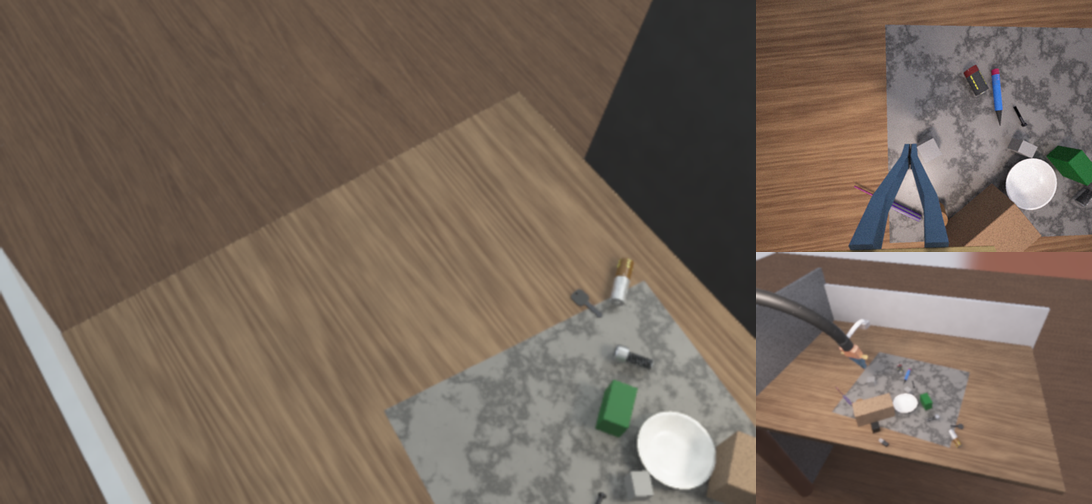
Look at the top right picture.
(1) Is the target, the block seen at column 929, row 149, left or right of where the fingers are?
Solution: right
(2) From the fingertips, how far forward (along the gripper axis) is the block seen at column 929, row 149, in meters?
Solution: about 0.044 meters
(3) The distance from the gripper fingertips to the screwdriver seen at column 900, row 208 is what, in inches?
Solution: about 6.0 inches
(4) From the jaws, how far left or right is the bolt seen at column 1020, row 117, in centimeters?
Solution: 21.0 centimeters to the right
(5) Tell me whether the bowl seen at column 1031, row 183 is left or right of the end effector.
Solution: right
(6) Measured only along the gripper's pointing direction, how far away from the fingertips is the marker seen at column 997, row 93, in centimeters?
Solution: about 10.5 centimeters
